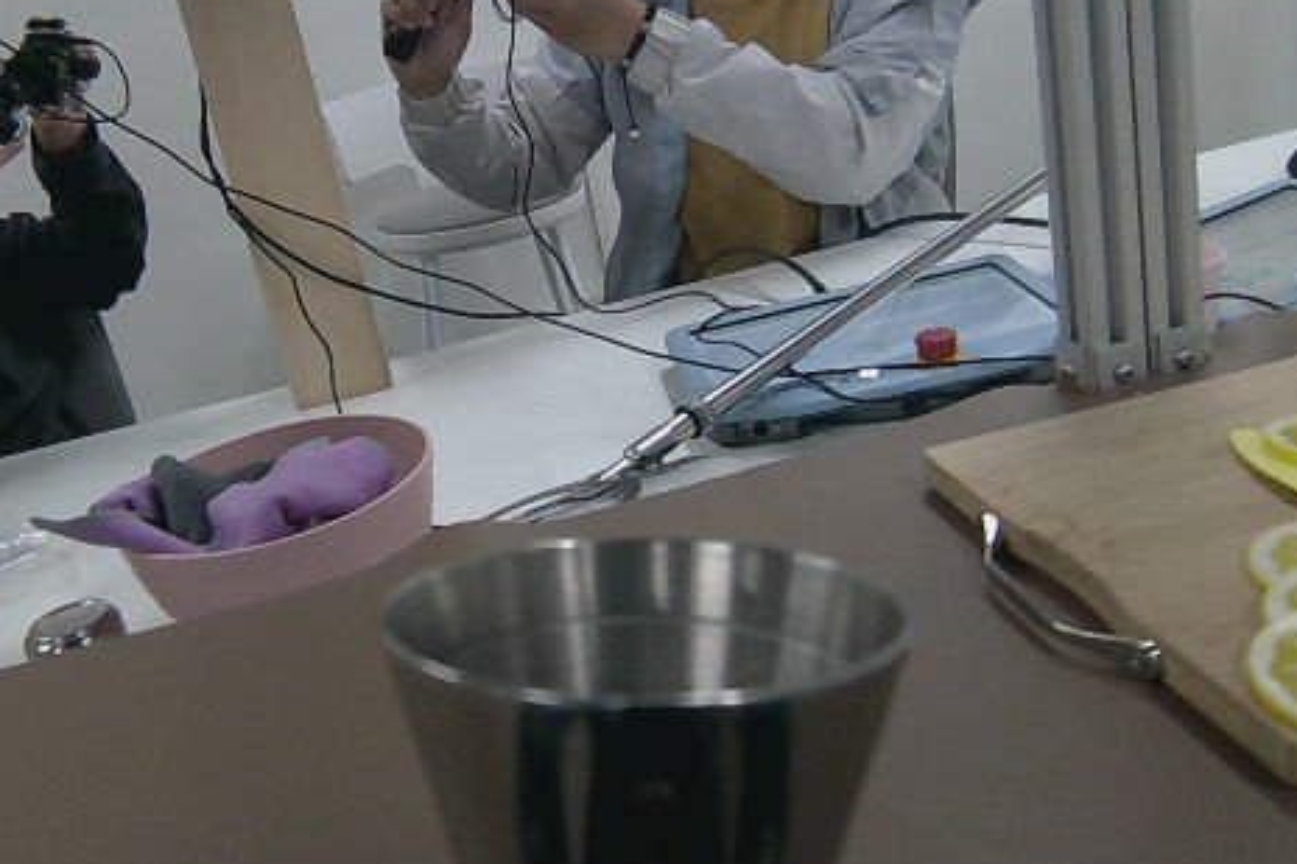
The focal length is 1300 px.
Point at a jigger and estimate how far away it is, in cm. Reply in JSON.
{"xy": [641, 717], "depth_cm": 11.2}
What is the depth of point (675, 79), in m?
1.167
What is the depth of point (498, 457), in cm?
100.0
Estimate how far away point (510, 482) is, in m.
0.948
